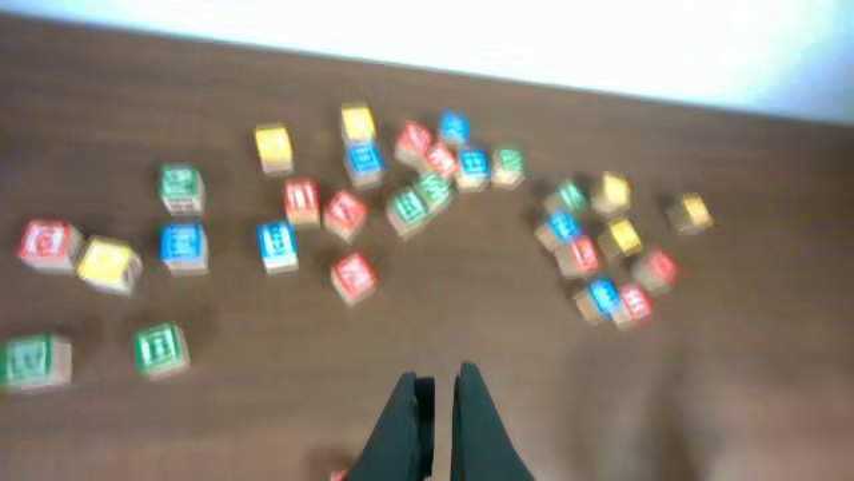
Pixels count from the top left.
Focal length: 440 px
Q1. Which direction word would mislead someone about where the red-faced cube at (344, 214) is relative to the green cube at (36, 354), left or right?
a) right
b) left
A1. b) left

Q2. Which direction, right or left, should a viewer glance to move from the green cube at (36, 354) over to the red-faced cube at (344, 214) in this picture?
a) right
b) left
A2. a) right

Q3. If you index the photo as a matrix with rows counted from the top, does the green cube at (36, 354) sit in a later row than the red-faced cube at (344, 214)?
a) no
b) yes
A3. b) yes

